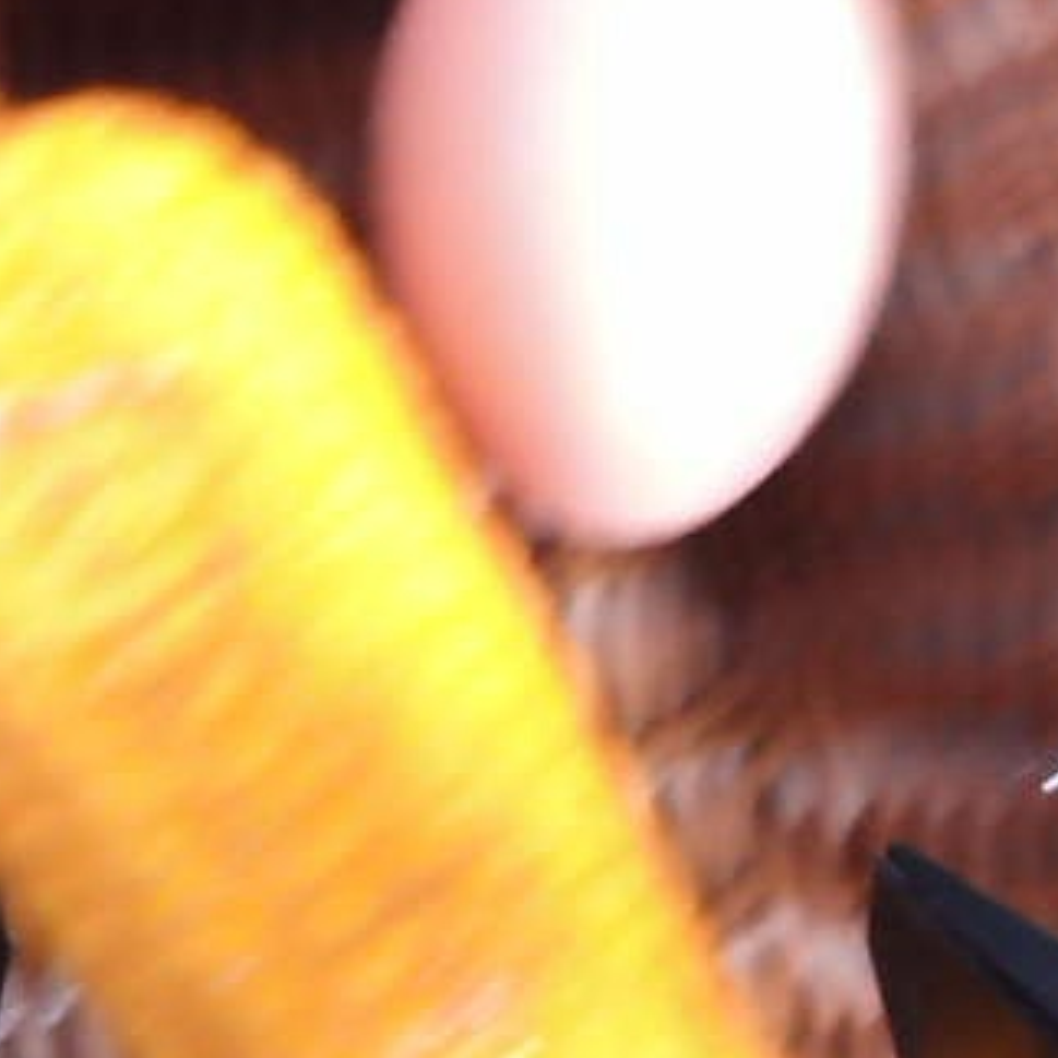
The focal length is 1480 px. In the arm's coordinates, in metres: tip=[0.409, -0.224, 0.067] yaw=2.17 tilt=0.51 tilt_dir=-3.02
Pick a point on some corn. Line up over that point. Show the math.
Corn: at (253, 836)
Spot straight below the gripper: (456, 896)
Gap right in the image ≈ -0.019 m
Gap up in the image ≈ 0.008 m
Image right, in the arm's axes = (cos(yaw), sin(yaw)) = (cos(2.17), sin(2.17)) = (-0.564, 0.826)
Image up, in the arm's axes = (-sin(yaw), cos(yaw)) = (-0.826, -0.564)
Move = gap right × image right + gap up × image up = -0.019 × (-0.564, 0.826) + 0.008 × (-0.826, -0.564) = (0.004, -0.020) m
New position = tip + move = (0.409, -0.224) + (0.004, -0.020) = (0.413, -0.244) m
Distance to move = √(0.004² + (-0.020)²) = 0.02040 m
Lined up already (within 0.02 m)? 0.02040 ≥ 0.02, so no
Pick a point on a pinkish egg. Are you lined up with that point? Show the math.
Pinkish egg: at (643, 165)
Spot straight below the gripper: (456, 896)
Gap right in the image ≈ 0.013 m
Gap up in the image ≈ 0.059 m
Image right, in the arm's axes = (cos(yaw), sin(yaw)) = (cos(2.17), sin(2.17)) = (-0.564, 0.826)
Image up, in the arm's axes = (-sin(yaw), cos(yaw)) = (-0.826, -0.564)
Move = gap right × image right + gap up × image up = 0.013 × (-0.564, 0.826) + 0.059 × (-0.826, -0.564) = (-0.056, -0.023) m
New position = tip + move = (0.409, -0.224) + (-0.056, -0.023) = (0.353, -0.247) m
Distance to move = √((-0.056)² + (-0.023)²) = 0.061 m
Lined up (within 0.02 m)? 0.061 ≥ 0.02, so no
